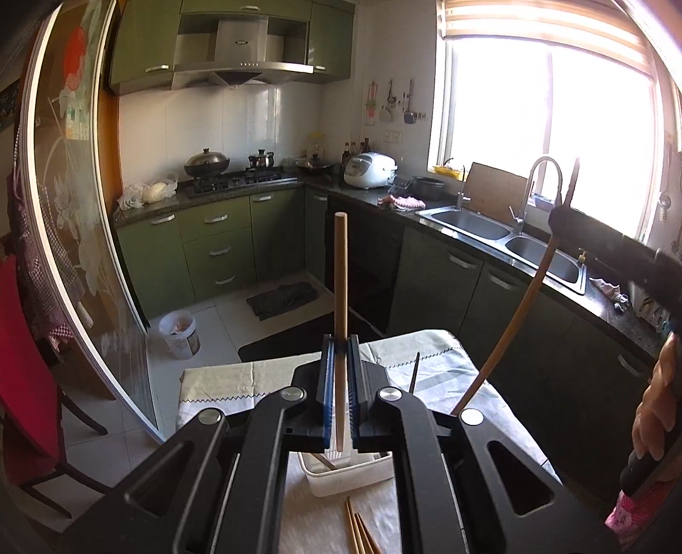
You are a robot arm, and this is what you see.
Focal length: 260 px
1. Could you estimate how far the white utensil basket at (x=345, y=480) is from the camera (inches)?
9.0 inches from the camera.
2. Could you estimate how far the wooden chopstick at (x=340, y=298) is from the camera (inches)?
5.2 inches from the camera.
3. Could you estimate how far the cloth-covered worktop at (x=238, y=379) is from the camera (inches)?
18.0 inches from the camera.
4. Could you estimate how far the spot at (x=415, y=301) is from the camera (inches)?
48.0 inches from the camera.
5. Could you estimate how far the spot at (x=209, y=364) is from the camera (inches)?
52.5 inches from the camera.
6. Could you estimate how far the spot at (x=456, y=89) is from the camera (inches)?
49.2 inches from the camera.
